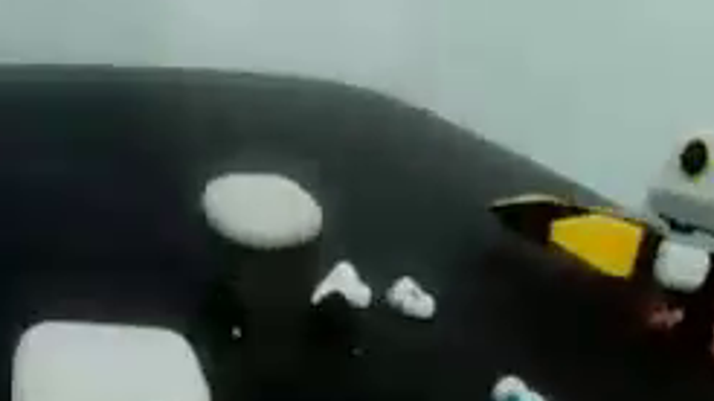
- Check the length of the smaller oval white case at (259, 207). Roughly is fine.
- 62 mm.
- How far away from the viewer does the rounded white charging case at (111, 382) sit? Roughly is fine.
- 164 mm.
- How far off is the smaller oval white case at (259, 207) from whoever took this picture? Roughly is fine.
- 300 mm.
